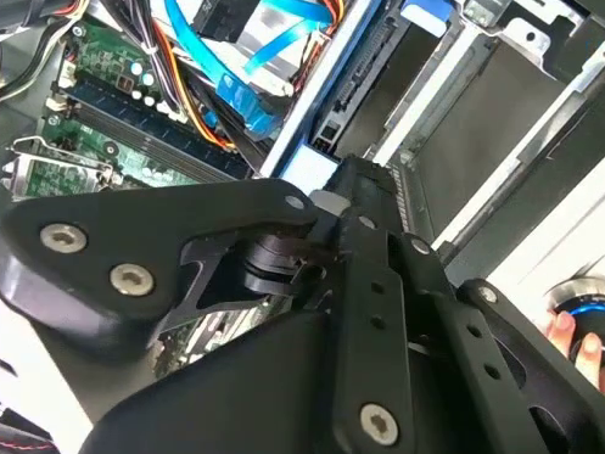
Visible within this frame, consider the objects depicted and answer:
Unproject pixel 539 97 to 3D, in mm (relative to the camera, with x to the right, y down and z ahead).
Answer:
(98, -54, 193)

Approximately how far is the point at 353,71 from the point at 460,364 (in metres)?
0.13

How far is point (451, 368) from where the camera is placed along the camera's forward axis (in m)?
0.09

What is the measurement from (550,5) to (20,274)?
0.534 ft

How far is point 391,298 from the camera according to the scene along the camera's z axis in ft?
0.29

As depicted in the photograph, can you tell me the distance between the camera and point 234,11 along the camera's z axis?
148 mm

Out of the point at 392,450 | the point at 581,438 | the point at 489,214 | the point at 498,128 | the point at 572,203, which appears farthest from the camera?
the point at 572,203

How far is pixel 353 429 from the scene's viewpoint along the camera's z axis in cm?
6.1

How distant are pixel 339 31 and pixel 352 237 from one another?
105 mm

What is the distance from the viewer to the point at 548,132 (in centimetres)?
17.2

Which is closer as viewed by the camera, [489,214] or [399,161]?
[489,214]

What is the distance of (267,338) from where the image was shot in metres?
0.08

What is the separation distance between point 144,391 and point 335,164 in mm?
148

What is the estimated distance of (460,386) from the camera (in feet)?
0.27

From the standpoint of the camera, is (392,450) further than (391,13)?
No

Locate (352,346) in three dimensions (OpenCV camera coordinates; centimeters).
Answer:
(0.8, 1.8, 7.4)

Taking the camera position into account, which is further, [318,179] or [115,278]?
[318,179]

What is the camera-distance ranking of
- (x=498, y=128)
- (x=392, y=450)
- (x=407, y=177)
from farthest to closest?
(x=407, y=177), (x=498, y=128), (x=392, y=450)

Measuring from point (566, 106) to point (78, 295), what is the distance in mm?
168

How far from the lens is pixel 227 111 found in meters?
0.28

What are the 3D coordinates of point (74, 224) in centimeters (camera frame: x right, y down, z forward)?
(-3.5, 0.0, 7.6)

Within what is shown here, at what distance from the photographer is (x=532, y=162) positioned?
0.580 feet

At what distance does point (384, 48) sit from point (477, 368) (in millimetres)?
131
